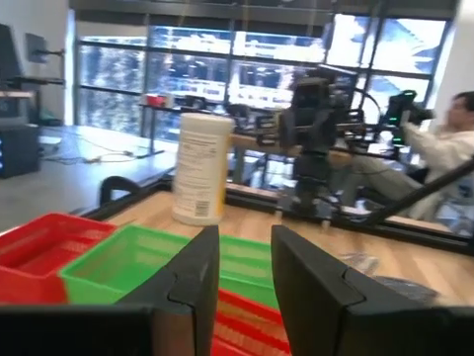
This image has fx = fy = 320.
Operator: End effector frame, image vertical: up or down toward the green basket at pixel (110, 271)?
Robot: down
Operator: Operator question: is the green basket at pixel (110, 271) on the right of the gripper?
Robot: no
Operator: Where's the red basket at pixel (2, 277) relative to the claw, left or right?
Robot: left
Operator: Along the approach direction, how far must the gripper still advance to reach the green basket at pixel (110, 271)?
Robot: 10.6 inches
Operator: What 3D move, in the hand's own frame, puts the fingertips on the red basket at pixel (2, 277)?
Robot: 9.7 inches left / 6.3 inches down / 7.4 inches forward
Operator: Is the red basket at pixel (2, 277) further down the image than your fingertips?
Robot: yes
